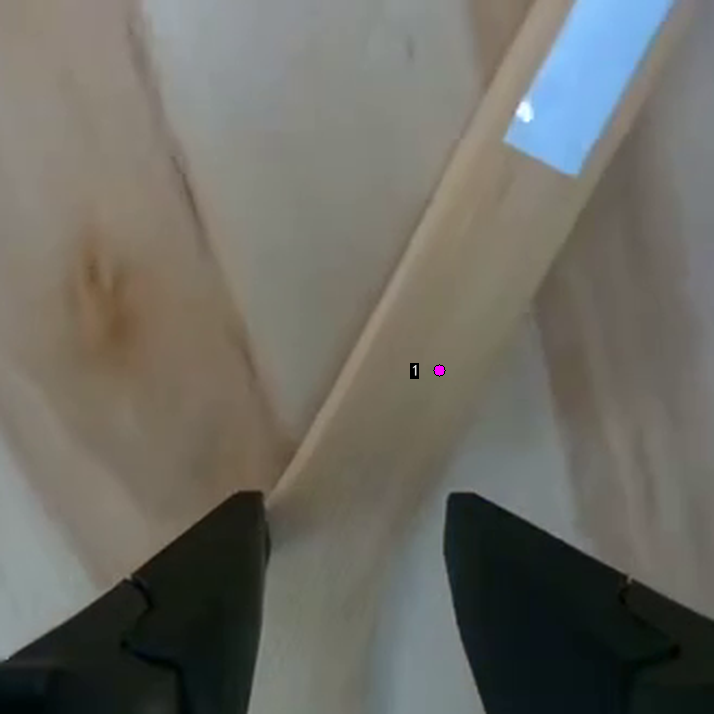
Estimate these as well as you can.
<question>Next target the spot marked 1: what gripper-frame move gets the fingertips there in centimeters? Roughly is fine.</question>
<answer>Right 1 centimeter / up 2 centimeters / forward 0 centimeters</answer>
